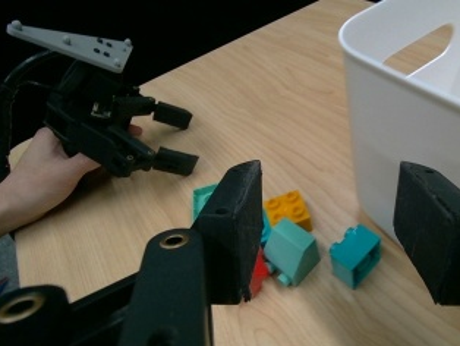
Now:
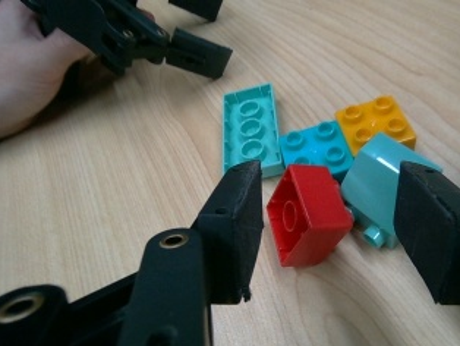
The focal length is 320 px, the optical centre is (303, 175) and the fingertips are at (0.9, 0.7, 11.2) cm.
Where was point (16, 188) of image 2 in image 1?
[39, 263]
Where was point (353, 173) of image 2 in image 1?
[270, 242]
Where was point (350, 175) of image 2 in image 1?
[269, 242]
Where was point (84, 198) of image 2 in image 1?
[93, 267]
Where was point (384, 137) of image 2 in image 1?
[286, 220]
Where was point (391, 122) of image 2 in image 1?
[295, 208]
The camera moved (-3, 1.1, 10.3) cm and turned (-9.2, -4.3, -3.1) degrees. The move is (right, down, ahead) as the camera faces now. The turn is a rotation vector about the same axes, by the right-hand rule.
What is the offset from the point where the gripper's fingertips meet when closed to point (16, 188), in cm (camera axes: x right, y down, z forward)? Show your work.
Same point in image 1: (39, 263)
Lens distortion: small
Without the rotation = (39, 263) rotated by (9.2, 4.3, 3.1) degrees = (80, 194)
Disparity in x = 80 - 16 = 64 px
Pixels from centre = 80 - 303 = -223 px
Depth = (focal length * move right - pixels from centre * move ahead) / disparity = (320 * (-3) - (-223) * 10.3) / 64 = (-960 - (-2296.9)) / 64 = 1336.9 / 64 = 20.9 cm
Right of the camera ≈ -19.0 cm
Down from the camera ≈ 0.8 cm
Offset = (right, down, depth) - fingertips = (-19.0, 0.8, 20.9) - (0.9, 0.7, 11.2) = (-19.9, 0.1, 9.7) cm
If I closed now, would that point be between the fingertips? no
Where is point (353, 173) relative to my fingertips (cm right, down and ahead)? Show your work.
Same point in image 1: (270, 242)
Lens distortion: small
Without the rotation = (270, 242) rotated by (9.2, 4.3, 3.1) degrees = (292, 188)
Disparity in x = 292 - 353 = -61 px
Pixels from centre = 292 - 303 = -11 px
Depth = (focal length * move right - pixels from centre * move ahead) / disparity = (320 * (-3) - (-11) * 10.3) / (-61) = (-960 - (-113.3)) / (-61) = -846.7 / (-61) = 13.9 cm
Right of the camera = (x - centre x) * depth / focal length = (353 - 303) * 13.9 / 320 = 2.2 cm
Down from the camera = (y - centre y) * depth / focal length = (173 - 175) * 13.9 / 320 = -0.1 cm
Offset = (right, down, depth) - fingertips = (2.2, -0.1, 13.9) - (0.9, 0.7, 11.2) = (1.3, -0.8, 2.7) cm
If I closed now, would that point be between the fingertips? no
